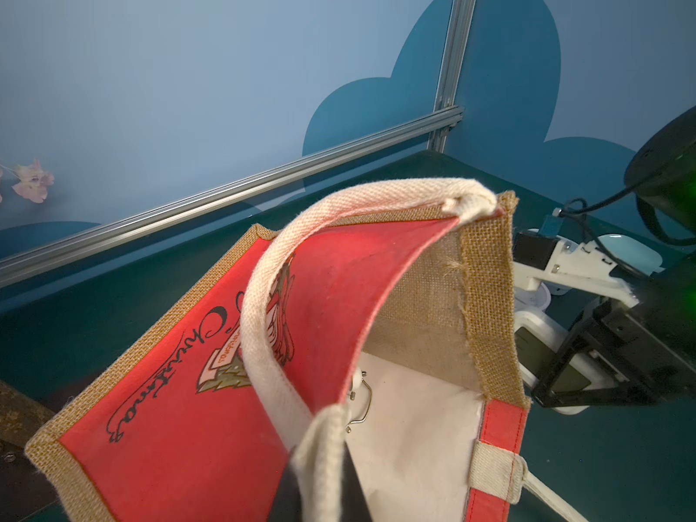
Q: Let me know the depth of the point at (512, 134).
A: approximately 27 inches
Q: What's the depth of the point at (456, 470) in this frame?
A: approximately 9 inches
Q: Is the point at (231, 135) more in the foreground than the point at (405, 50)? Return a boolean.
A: true
